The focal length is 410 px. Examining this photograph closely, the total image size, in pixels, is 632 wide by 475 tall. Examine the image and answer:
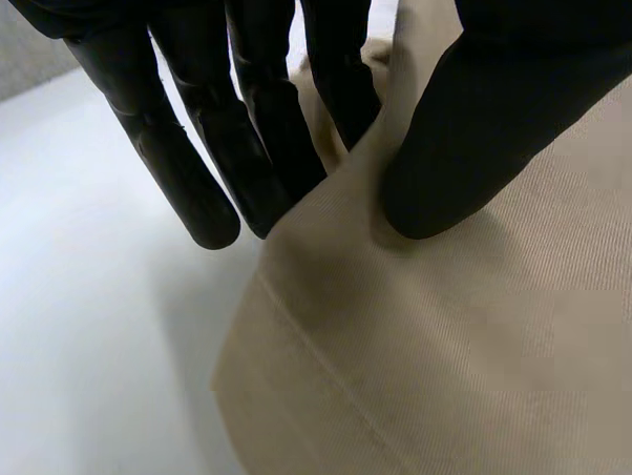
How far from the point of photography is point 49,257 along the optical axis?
0.225 m

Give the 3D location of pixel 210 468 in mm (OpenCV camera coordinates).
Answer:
(-32, 70, 124)

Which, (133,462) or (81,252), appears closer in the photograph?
(133,462)

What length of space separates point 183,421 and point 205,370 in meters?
0.018

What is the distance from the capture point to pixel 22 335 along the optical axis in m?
0.186

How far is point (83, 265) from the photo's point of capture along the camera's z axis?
0.212 meters

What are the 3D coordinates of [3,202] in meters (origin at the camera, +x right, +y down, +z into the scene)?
(-0.221, -0.025, 0.292)

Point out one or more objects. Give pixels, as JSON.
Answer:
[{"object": "tan cloth", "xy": [456, 346]}]

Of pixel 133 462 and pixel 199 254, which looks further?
pixel 199 254

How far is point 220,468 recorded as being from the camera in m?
0.123

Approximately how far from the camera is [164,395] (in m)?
0.145

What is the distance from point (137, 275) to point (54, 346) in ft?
0.145

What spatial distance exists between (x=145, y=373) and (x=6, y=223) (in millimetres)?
188

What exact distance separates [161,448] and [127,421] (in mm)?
19

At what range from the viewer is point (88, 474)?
5.20 inches

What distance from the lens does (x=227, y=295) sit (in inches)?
6.75

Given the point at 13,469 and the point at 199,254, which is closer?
the point at 13,469

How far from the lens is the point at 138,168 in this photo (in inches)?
10.84
